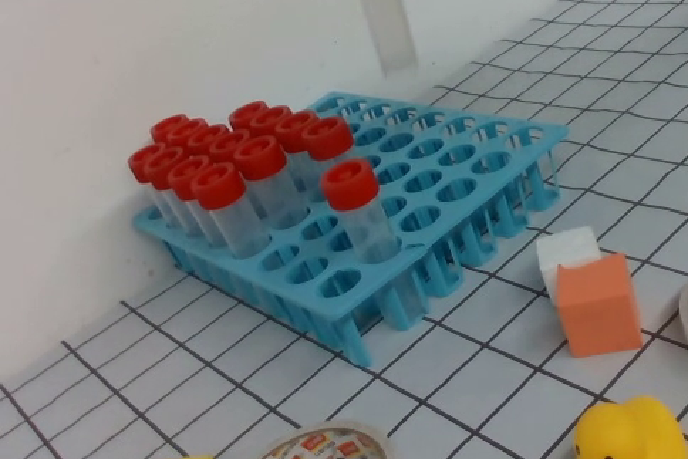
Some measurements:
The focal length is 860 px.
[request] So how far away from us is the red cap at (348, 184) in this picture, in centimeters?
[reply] Roughly 44.9 centimeters from the viewpoint.
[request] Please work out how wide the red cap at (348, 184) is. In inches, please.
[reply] Roughly 1.1 inches.
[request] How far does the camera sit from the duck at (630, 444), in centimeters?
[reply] Its depth is about 33.5 centimeters.
